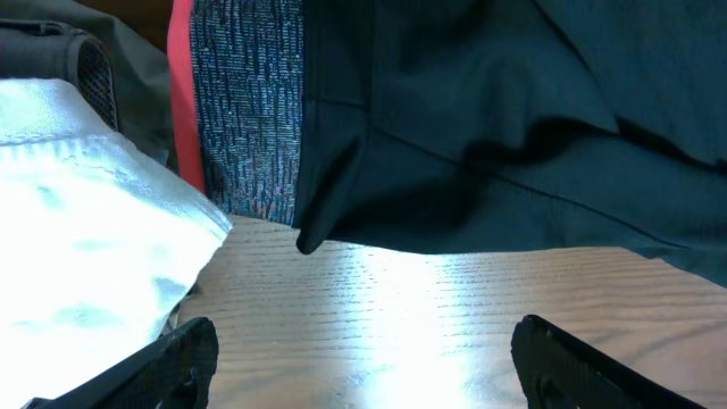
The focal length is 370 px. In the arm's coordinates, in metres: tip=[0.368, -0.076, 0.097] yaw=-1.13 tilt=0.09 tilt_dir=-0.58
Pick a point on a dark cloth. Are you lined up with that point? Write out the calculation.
Dark cloth: pixel (514, 126)
Going straight down, the gripper lands at: (350, 192)
Offset right in the picture ~ 0.082 m
Offset up in the picture ~ 0.032 m
Picture right, in the arm's axes = (cos(yaw), sin(yaw)) = (cos(-1.13), sin(-1.13)) = (0.427, -0.904)
Picture up, in the arm's axes = (-sin(yaw), cos(yaw)) = (0.904, 0.427)
Move = offset right * picture right + offset up * picture up = 0.082 * (0.427, -0.904) + 0.032 * (0.904, 0.427) = (0.064, -0.060) m
Target = tip + move = (0.368, -0.076) + (0.064, -0.060) = (0.432, -0.136) m
Length of the move = sqrt(0.064**2 + (-0.060)**2) = 0.088 m
Lined up (within 0.02 m)? 0.088 >= 0.02, so no
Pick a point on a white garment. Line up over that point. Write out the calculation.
White garment: pixel (115, 232)
Going straight down, the gripper lands at: (350, 192)
Offset right in the picture ~ -0.070 m
Offset up in the picture ~ 0.020 m, ignoring height (the point only appears below the landing spot because of the viewpoint)
Picture right, in the arm's axes = (cos(yaw), sin(yaw)) = (cos(-1.13), sin(-1.13)) = (0.427, -0.904)
Picture up, in the arm's axes = (-sin(yaw), cos(yaw)) = (0.904, 0.427)
Move = offset right * picture right + offset up * picture up = -0.070 * (0.427, -0.904) + 0.020 * (0.904, 0.427) = (-0.012, 0.072) m
Target = tip + move = (0.368, -0.076) + (-0.012, 0.072) = (0.356, -0.004) m
Length of the move = sqrt((-0.012)**2 + 0.072**2) = 0.073 m
Already lined up (within 0.02 m)? 0.073 >= 0.02, so no
